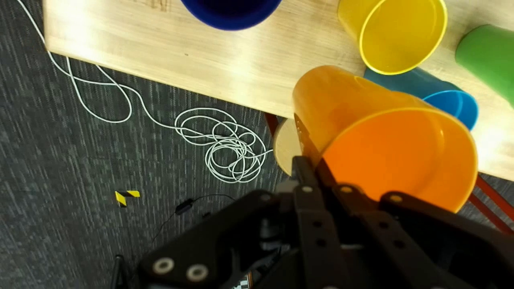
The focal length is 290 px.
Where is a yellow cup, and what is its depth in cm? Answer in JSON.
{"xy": [395, 27], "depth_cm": 36.2}
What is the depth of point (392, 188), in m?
0.201
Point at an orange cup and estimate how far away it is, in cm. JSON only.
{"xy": [393, 145], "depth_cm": 20.5}
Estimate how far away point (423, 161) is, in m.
0.187
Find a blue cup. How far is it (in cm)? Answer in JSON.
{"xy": [415, 82], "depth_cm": 34.7}
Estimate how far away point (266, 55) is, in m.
0.434
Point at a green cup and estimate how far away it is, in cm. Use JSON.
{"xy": [484, 53], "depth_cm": 39.1}
